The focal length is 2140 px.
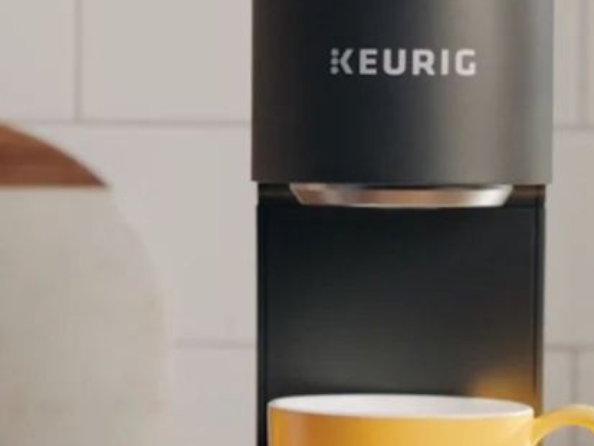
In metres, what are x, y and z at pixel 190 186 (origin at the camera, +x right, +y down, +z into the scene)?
(-0.06, -0.02, 1.27)

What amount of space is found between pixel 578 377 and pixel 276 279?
465 millimetres

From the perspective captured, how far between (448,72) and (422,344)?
4.9 inches

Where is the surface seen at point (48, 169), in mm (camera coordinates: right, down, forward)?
(-145, -31, 1263)

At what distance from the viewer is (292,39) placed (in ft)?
2.60

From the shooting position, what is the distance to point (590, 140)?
127cm

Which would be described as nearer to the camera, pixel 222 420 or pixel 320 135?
pixel 320 135

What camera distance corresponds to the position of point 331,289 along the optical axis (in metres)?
0.85

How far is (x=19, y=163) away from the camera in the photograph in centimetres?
126

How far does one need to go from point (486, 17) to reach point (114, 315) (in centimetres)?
53

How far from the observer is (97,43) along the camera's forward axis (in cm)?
127

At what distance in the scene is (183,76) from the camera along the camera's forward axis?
1269 mm

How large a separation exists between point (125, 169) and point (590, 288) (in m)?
0.28

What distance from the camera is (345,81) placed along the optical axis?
0.78m

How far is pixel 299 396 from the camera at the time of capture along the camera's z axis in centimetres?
84

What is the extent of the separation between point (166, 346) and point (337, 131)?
51 centimetres

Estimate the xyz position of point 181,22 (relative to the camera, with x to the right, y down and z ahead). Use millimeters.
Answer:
(-67, -118, 1270)

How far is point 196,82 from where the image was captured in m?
1.27

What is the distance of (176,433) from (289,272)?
1.48 feet

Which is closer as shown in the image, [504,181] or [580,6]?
[504,181]

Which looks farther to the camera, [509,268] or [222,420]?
[222,420]
